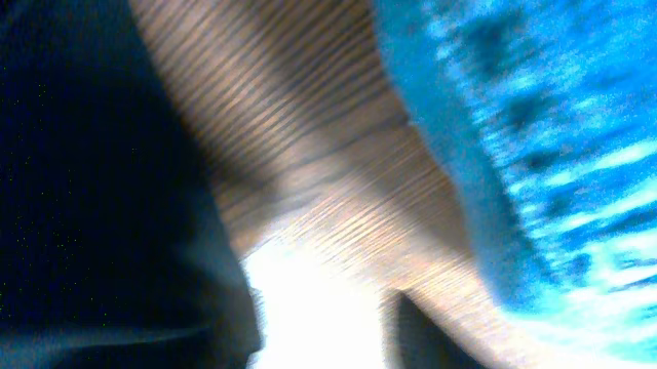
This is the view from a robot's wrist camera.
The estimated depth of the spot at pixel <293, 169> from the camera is 11.5 cm.
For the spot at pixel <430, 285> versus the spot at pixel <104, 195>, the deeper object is the spot at pixel <430, 285>.
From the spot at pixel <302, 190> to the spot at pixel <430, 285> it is 8.4 cm.
